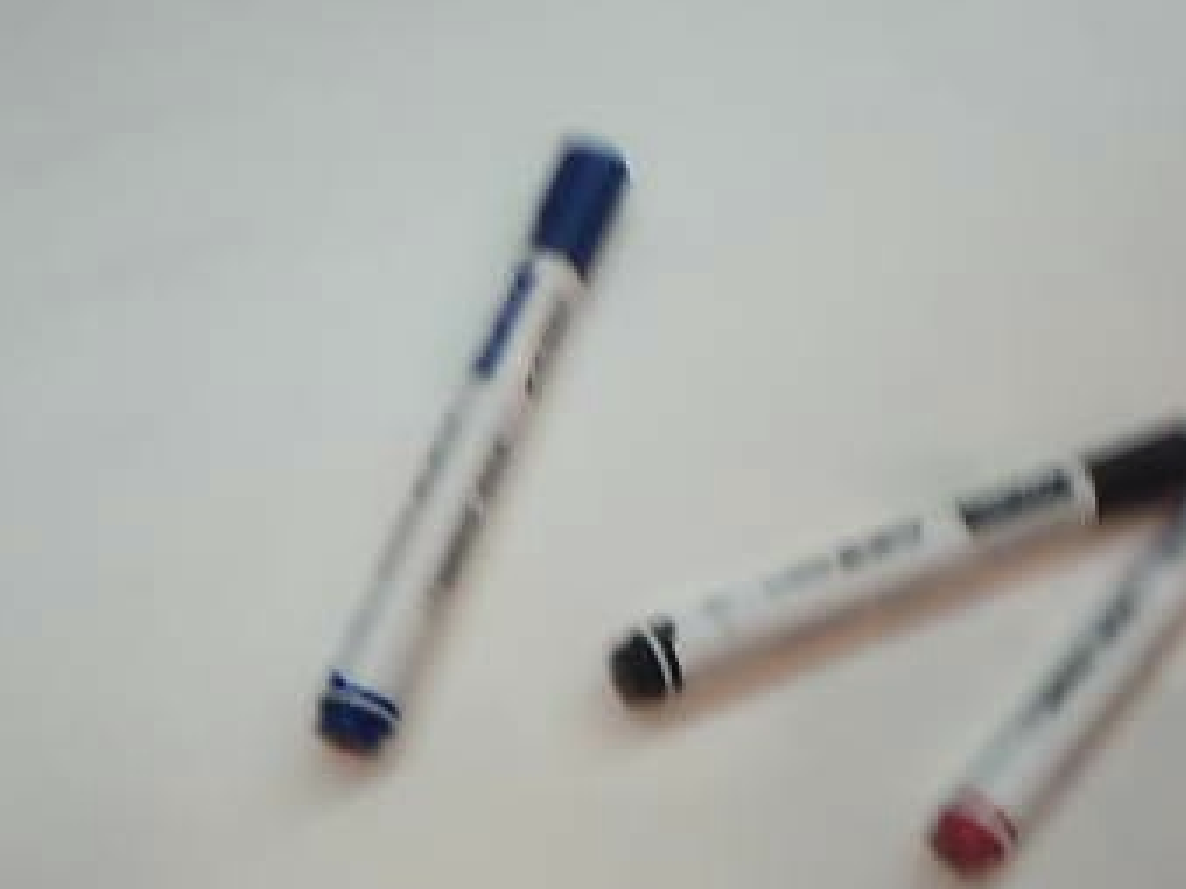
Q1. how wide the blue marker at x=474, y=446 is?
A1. 17 mm

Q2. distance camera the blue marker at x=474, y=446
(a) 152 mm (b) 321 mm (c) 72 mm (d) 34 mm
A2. (b)

